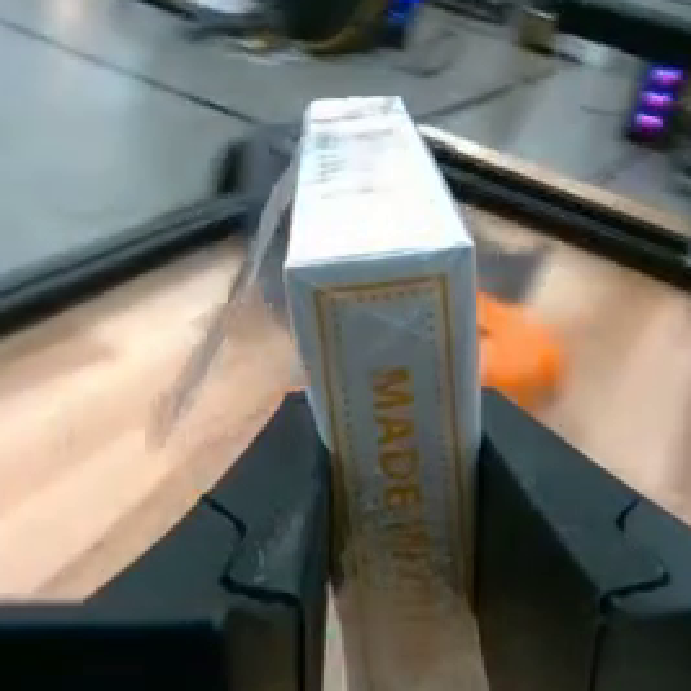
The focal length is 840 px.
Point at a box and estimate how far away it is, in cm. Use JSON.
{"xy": [381, 262], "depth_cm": 8.0}
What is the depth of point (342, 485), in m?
0.088
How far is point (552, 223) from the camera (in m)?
0.714
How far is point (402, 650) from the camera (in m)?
0.095
